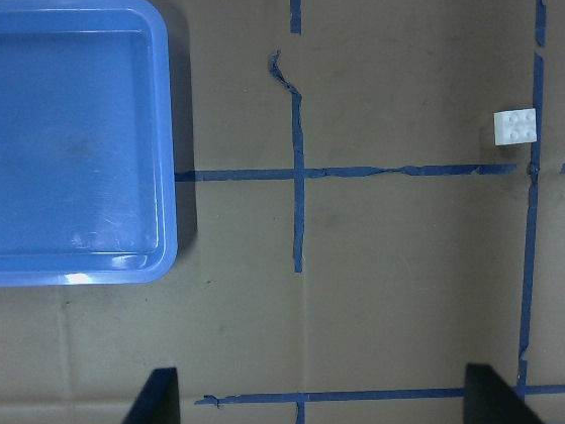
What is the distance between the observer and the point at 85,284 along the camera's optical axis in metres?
0.485

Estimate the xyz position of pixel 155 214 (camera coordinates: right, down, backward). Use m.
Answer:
(-0.128, 0.003, -0.475)

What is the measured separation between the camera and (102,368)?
500mm

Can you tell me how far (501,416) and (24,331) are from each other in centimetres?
50.0

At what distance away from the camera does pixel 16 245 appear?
47.7cm

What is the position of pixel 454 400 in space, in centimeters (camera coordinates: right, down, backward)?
(18.6, 20.5, -51.1)

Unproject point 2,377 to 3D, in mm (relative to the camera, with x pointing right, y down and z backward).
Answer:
(-297, 176, -500)

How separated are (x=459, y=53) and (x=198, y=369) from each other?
41.8 centimetres

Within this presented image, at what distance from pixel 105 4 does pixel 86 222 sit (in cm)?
20.8

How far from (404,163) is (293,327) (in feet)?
0.673

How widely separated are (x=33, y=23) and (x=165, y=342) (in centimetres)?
33.7

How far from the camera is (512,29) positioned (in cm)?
45.3

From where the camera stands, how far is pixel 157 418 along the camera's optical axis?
0.405ft

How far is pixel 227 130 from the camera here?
46.3 centimetres

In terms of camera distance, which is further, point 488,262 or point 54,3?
point 488,262

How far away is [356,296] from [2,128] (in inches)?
15.40

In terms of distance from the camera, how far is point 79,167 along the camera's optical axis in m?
0.466

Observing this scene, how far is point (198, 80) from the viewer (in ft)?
1.495

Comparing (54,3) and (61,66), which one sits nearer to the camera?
(54,3)

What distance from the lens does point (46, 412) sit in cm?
50.7

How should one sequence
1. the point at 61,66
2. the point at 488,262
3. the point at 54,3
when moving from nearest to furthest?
the point at 54,3 < the point at 61,66 < the point at 488,262

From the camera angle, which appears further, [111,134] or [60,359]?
[60,359]

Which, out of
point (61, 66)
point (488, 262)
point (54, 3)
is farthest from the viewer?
point (488, 262)
